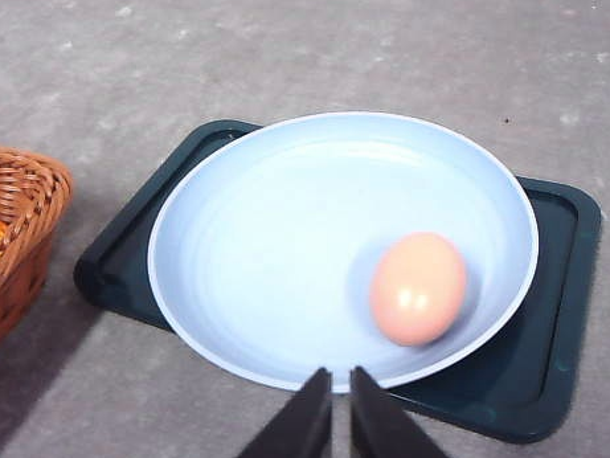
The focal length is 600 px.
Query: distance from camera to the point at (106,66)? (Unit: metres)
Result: 0.512 m
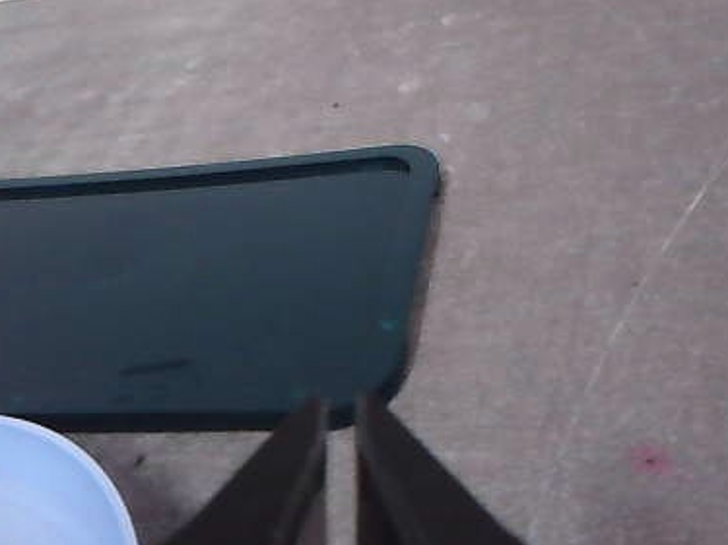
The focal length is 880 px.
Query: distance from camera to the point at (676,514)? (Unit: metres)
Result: 0.239 m
